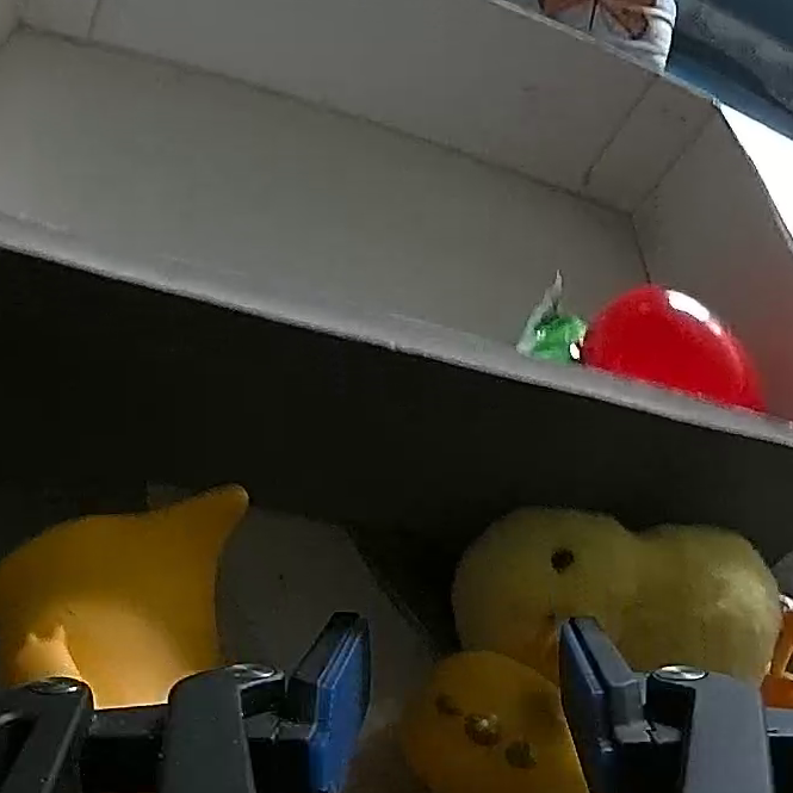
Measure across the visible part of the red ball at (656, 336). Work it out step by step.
Actual size ≈ 4.6 cm
Opposite edges: (593, 318), (753, 364)
Apparent size = √((753 - 593)² + (364 - 318)²) = 166 px
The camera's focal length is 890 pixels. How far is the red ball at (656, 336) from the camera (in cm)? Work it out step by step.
Distance = focal length × actual size / apparent size = 890 × 4.6 / 166 = 24.7 cm
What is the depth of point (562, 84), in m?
0.32
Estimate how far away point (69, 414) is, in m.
0.18
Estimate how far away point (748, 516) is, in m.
0.22
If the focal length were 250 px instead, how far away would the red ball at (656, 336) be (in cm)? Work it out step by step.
Distance = focal length × actual size / apparent size = 250 × 4.6 / 166 = 6.9 cm
